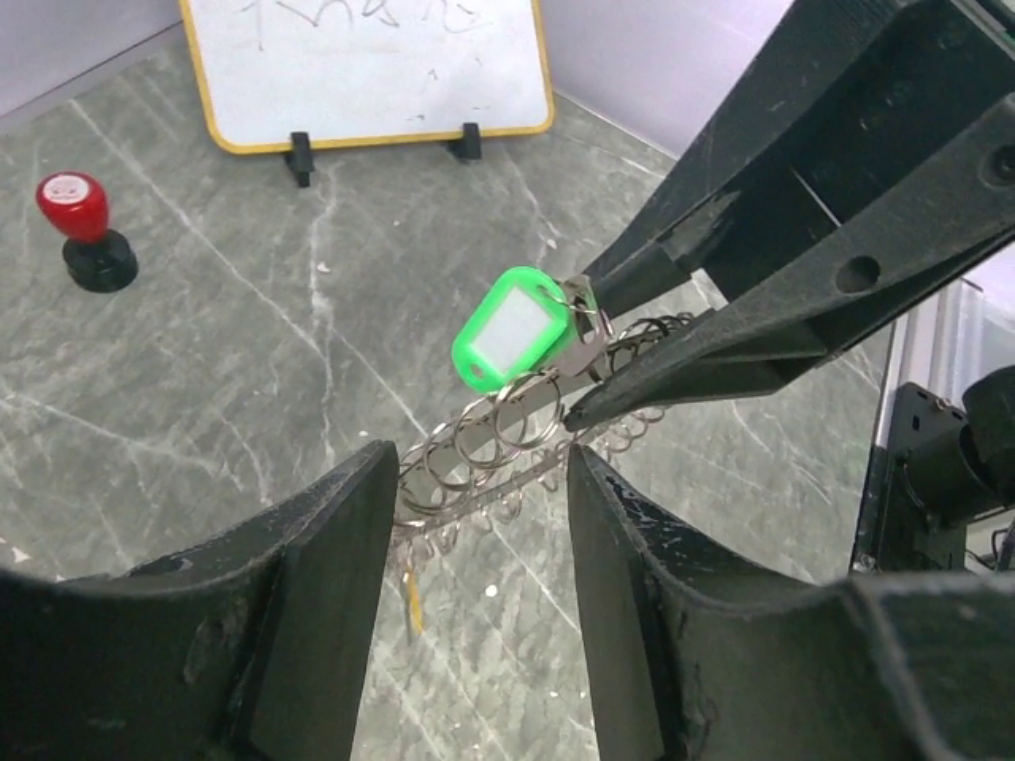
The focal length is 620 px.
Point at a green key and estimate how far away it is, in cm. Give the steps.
Pixel: (524, 321)
Edges: (484, 299), (538, 367)
Apparent size = √((538 - 484)² + (367 - 299)²) = 87 px
Real size ≈ 2.3 cm
Distance = focal length · real size / apparent size = 620 · 2.3 / 87 = 16.4 cm
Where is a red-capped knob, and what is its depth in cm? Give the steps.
Pixel: (72, 198)
Edges: (72, 172), (72, 240)
Apparent size = 240 - 172 = 68 px
Real size ≈ 4.0 cm
Distance = focal length · real size / apparent size = 620 · 4.0 / 68 = 36.5 cm
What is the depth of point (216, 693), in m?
0.060
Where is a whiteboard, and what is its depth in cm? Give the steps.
Pixel: (346, 72)
Edges: (197, 76), (547, 76)
Apparent size = 547 - 197 = 350 px
Real size ≈ 29.6 cm
Distance = focal length · real size / apparent size = 620 · 29.6 / 350 = 52.4 cm
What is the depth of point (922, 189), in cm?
13.1
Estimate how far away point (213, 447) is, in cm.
38.3
